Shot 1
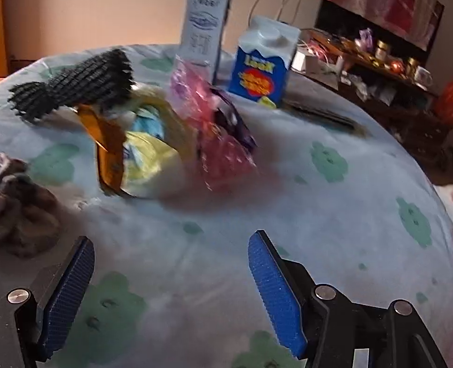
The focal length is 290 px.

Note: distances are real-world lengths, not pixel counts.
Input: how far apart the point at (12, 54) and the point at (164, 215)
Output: roughly 80.4 inches
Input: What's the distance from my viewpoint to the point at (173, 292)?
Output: roughly 6.1 inches
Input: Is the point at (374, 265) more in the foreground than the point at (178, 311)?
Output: no
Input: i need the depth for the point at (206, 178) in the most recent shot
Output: roughly 7.9 inches
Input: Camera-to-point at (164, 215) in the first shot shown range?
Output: roughly 7.9 inches
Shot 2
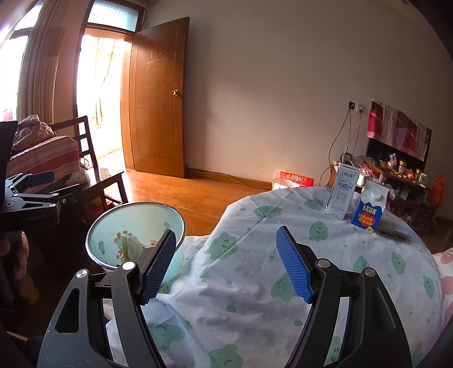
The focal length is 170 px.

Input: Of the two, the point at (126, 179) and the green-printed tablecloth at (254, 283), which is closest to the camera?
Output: the green-printed tablecloth at (254, 283)
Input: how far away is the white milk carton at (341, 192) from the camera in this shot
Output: roughly 13.7 inches
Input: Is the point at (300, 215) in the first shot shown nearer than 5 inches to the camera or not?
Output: no
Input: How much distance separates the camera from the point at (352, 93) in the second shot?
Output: roughly 45.8 inches
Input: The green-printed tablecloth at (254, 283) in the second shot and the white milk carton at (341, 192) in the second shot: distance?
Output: roughly 11.7 inches
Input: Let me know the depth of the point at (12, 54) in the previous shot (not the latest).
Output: roughly 55.7 inches
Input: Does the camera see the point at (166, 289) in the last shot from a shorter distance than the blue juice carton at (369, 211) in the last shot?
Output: yes
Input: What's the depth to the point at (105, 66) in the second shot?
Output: roughly 92.8 inches
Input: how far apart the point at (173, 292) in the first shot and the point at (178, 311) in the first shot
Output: roughly 0.5 inches
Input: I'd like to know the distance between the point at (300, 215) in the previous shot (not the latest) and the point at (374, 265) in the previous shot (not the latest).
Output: roughly 3.0 inches
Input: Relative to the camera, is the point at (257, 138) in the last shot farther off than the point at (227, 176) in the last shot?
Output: no
